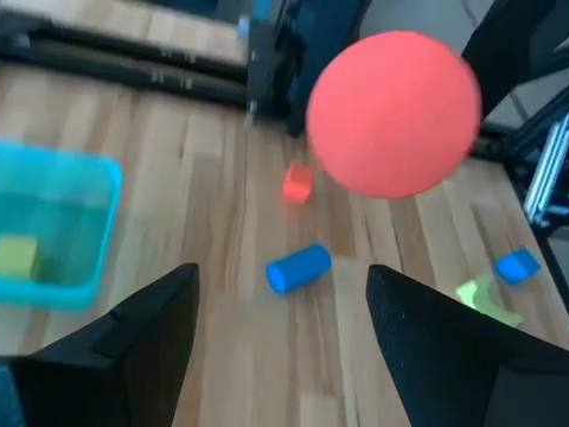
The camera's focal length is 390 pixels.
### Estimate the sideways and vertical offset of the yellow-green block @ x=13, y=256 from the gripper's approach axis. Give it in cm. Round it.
21 left / 8 down

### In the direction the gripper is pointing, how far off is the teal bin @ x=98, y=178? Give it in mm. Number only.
251

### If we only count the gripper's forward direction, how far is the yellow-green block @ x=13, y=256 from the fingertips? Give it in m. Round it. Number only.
0.18

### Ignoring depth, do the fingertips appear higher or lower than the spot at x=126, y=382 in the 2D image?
higher

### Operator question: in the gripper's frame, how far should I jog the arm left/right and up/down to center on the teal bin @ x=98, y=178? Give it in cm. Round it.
16 left / 3 down

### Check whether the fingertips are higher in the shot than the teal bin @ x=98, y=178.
no

